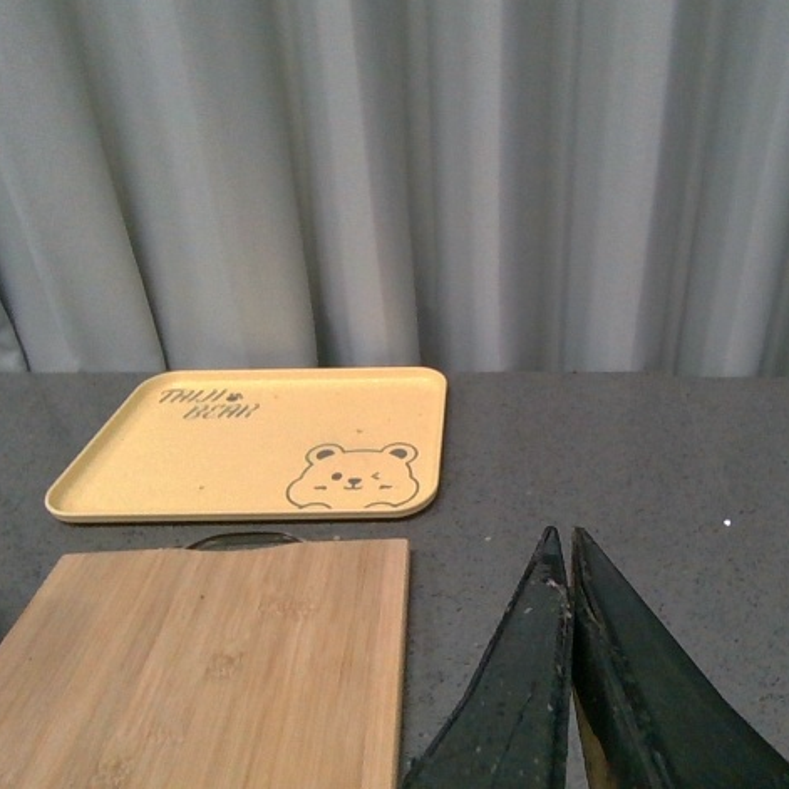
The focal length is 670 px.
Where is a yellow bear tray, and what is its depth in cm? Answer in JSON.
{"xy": [329, 441], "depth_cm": 61.1}
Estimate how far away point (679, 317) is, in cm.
72.2
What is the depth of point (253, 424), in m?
0.64
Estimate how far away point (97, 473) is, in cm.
57.3
